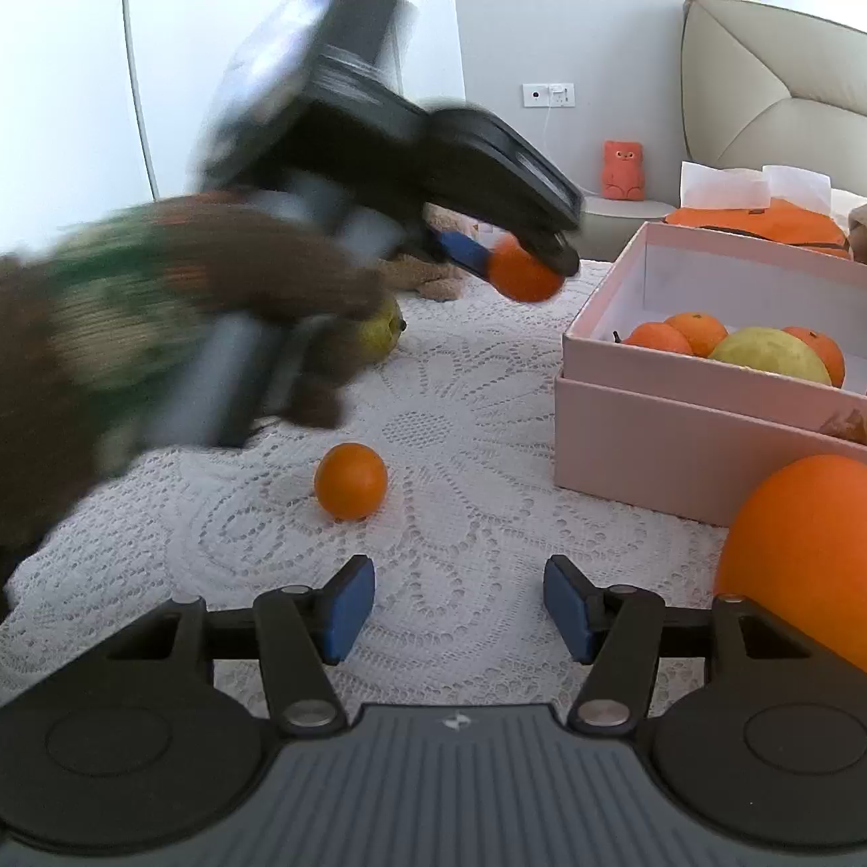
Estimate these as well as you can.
[request] Give your best guess for how wide the small orange at (349,477) is. Use a full sentence.
[reply] To grasp the small orange at (349,477), the gripper must open about 2.8 centimeters.
[request] If I drew a straight line from the small orange at (349,477) to the plush toy at (438,281), how long would it be? Use a full sentence.
[reply] Measured point to point, the small orange at (349,477) and the plush toy at (438,281) are 23.5 centimeters apart.
[request] Distance from the pink box at (664,431) to the large orange at (827,543)? Use a full sentence.
[reply] The large orange at (827,543) and the pink box at (664,431) are 7.3 centimeters apart.
[request] Now determine: the small orange at (349,477) or the large orange at (827,543), which is farther from the camera? Use a full sentence.
[reply] Of the small orange at (349,477) and the large orange at (827,543), the camera is farther from the small orange.
[request] What depth would a depth sensor at the camera report for the plush toy at (438,281)? Use a full sentence.
[reply] Seen from the camera, the plush toy at (438,281) lies at a depth of 36.8 centimeters.
